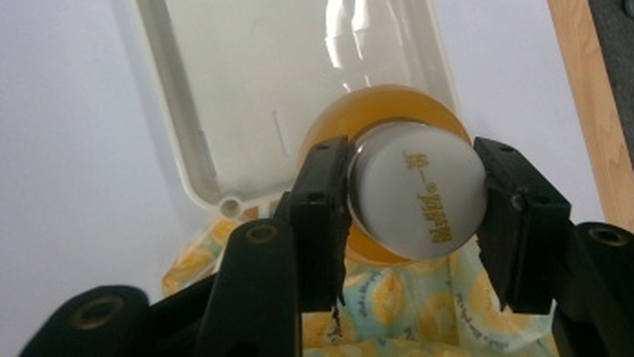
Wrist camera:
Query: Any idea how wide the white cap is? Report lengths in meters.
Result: 0.031 m.
